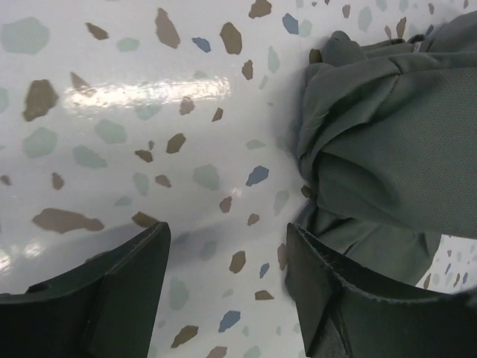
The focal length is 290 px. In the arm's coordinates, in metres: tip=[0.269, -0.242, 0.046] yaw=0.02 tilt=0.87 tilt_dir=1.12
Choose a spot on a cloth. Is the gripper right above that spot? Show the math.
Cloth: at (386, 151)
Going straight down, the gripper lands at: (200, 215)
Error right in the image ~ 0.079 m
Error up in the image ~ 0.040 m
Image right, in the arm's axes = (cos(yaw), sin(yaw)) = (cos(0.02), sin(0.02)) = (1.000, 0.020)
Image up, in the arm's axes = (-sin(yaw), cos(yaw)) = (-0.020, 1.000)
Move = error right * image right + error up * image up = 0.079 * (1.000, 0.020) + 0.040 * (-0.020, 1.000) = (0.078, 0.042) m
Target = tip + move = (0.269, -0.242) + (0.078, 0.042) = (0.347, -0.200) m
Distance to move = sqrt(0.078**2 + 0.042**2) = 0.089 m
Lined up (within 0.02 m)? 0.089 >= 0.02, so no
